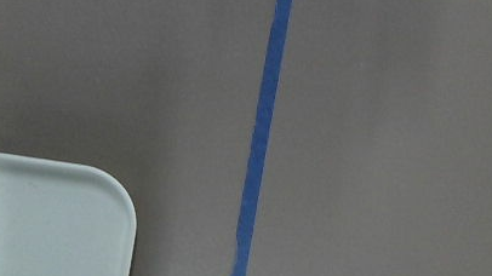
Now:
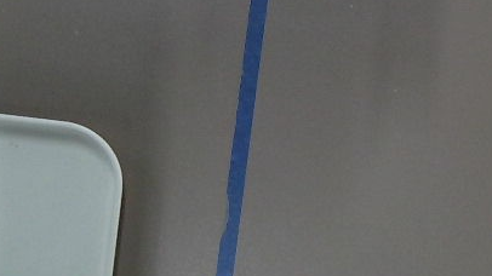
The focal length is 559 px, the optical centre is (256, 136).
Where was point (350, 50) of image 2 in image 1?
[359, 106]
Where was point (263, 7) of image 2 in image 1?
[278, 62]
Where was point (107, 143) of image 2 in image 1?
[124, 188]
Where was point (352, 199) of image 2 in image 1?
[354, 247]
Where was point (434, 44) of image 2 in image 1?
[437, 103]
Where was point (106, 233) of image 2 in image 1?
[118, 272]
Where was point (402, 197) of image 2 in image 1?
[403, 248]
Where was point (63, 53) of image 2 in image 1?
[85, 98]
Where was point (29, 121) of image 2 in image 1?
[50, 163]
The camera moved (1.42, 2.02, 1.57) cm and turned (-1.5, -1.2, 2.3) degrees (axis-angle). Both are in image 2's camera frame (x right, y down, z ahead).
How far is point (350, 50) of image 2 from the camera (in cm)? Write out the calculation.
Match in image 1: (359, 106)
Lens distortion: small
Corrected for the turn = (359, 106) rotated by (1.5, 1.2, -2.3) degrees = (370, 87)
Disparity in y = 87 - 50 = 37 px
Pixels from centre = 87 - 136 = -49 px
Depth = (focal length * move down - pixels from centre * move ahead) / disparity = (559 * 2.02 - (-49) * 1.57) / 37 = (1129.18 - (-76.93)) / 37 = 1206.11 / 37 = 32.6 cm
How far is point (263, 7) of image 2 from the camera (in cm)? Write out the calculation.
Match in image 1: (278, 62)
Lens distortion: small
Corrected for the turn = (278, 62) rotated by (1.5, 1.2, -2.3) degrees = (287, 46)
Disparity in y = 46 - 7 = 39 px
Pixels from centre = 46 - 136 = -90 px
Depth = (focal length * move down - pixels from centre * move ahead) / disparity = (559 * 2.02 - (-90) * 1.57) / 39 = (1129.18 - (-141.3)) / 39 = 1270.48 / 39 = 32.6 cm
